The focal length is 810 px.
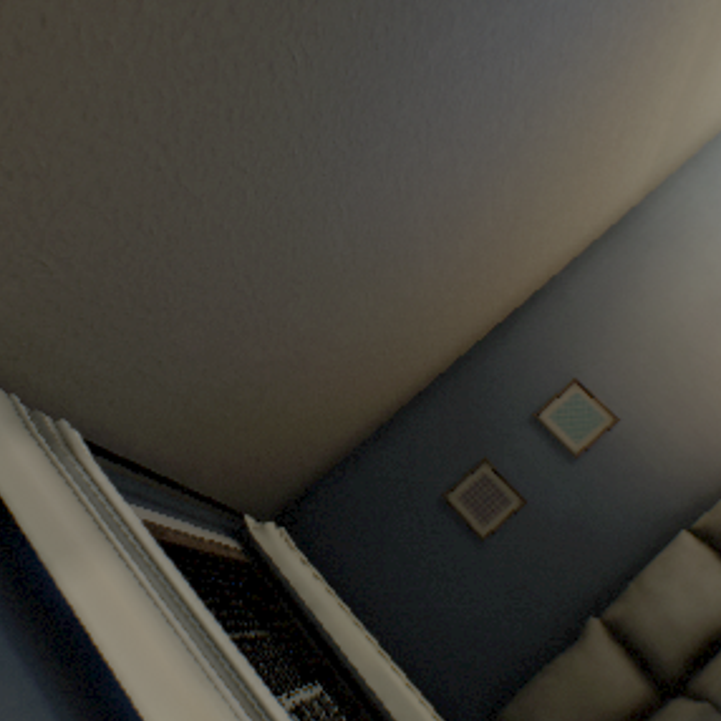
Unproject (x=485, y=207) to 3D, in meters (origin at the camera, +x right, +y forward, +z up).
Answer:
(0.52, 3.46, 0.66)

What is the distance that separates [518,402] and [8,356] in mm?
3532

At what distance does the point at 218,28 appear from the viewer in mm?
1631

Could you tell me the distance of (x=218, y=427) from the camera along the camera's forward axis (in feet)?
10.6

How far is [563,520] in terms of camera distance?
474 cm

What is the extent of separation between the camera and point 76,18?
1.38 meters

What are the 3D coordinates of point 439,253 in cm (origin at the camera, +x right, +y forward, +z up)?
(33, 350, 47)

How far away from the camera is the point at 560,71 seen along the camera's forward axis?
2960 millimetres

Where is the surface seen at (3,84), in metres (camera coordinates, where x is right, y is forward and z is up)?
(-0.63, 1.37, 0.49)

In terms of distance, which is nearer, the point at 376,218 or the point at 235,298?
the point at 235,298

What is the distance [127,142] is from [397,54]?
0.83m

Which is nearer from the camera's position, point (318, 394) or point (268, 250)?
point (268, 250)

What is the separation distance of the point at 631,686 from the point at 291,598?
1.69 m

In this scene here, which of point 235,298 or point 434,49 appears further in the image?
point 235,298

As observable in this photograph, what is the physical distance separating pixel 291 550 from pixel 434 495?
4.01 ft

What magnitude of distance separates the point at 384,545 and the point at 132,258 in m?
3.19

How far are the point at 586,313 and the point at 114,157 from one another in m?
3.89

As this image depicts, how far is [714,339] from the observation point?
495cm

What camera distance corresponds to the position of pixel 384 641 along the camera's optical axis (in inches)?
183

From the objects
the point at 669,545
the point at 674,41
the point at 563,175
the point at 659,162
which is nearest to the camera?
the point at 674,41

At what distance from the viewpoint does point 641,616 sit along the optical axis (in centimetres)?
416

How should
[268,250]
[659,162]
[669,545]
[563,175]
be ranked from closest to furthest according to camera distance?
[268,250] → [563,175] → [669,545] → [659,162]

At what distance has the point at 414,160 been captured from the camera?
2680 mm
